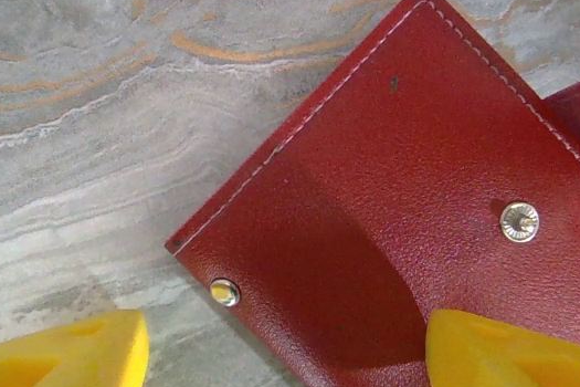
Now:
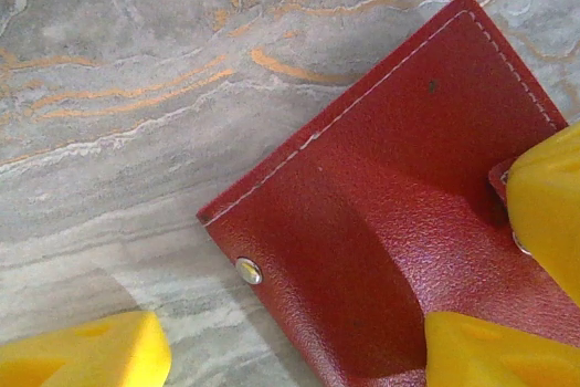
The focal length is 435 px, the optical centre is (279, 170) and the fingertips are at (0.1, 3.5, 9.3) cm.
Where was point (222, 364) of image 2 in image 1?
[158, 342]
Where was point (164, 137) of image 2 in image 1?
[88, 125]
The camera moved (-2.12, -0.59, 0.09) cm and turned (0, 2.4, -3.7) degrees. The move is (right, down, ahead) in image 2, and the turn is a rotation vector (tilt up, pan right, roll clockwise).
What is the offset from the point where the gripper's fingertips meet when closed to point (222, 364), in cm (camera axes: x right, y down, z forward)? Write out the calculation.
Same point in image 1: (158, 342)
Lens distortion: small
With the camera's turn undone = (158, 342) rotated by (0, -2.4, 3.7) degrees = (127, 335)
Parallax in x = 127 - 222 = -95 px
Pixels from centre = 127 - 279 = -152 px
Depth = (focal length × move right - pixels from centre × move ahead) / parallax = (435 × (-2.12) - (-152) × 0.09) / (-95) = (-922.2 - (-13.68)) / (-95) = -908.52 / (-95) = 9.6 cm
Right of the camera = (x - centre x) × depth / focal length = (222 - 279) × 9.6 / 435 = -1.3 cm
Down from the camera = (y - centre y) × depth / focal length = (364 - 170) × 9.6 / 435 = 4.3 cm
Offset = (right, down, depth) - fingertips = (-1.3, 4.3, 9.6) - (0.1, 3.5, 9.3) = (-1.4, 0.8, 0.3) cm
Would the fingertips close on that exact spot? yes
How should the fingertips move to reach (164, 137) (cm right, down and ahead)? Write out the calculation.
Same point in image 1: (88, 125)
Lens distortion: small
With the camera's turn undone = (88, 125) rotated by (0, -2.4, 3.7) degrees = (69, 111)
Parallax in x = 69 - 164 = -95 px
Pixels from centre = 69 - 279 = -210 px
Depth = (focal length × move right - pixels from centre × move ahead) / parallax = (435 × (-2.12) - (-210) × 0.09) / (-95) = (-922.2 - (-18.9)) / (-95) = -903.3 / (-95) = 9.5 cm
Right of the camera = (x - centre x) × depth / focal length = (164 - 279) × 9.5 / 435 = -2.5 cm
Down from the camera = (y - centre y) × depth / focal length = (137 - 170) × 9.5 / 435 = -0.7 cm
Offset = (right, down, depth) - fingertips = (-2.5, -0.7, 9.5) - (0.1, 3.5, 9.3) = (-2.6, -4.2, 0.2) cm
Would the fingertips close on that exact spot? no
